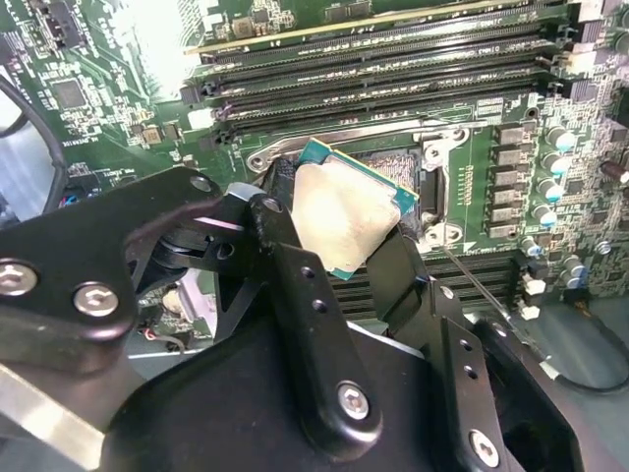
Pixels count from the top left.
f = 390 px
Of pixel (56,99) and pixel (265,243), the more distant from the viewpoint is pixel (56,99).
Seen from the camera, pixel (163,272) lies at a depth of 98 millimetres.
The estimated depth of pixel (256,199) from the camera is 113 millimetres.
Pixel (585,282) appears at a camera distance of 226 millimetres.
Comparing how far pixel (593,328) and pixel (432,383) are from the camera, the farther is pixel (593,328).
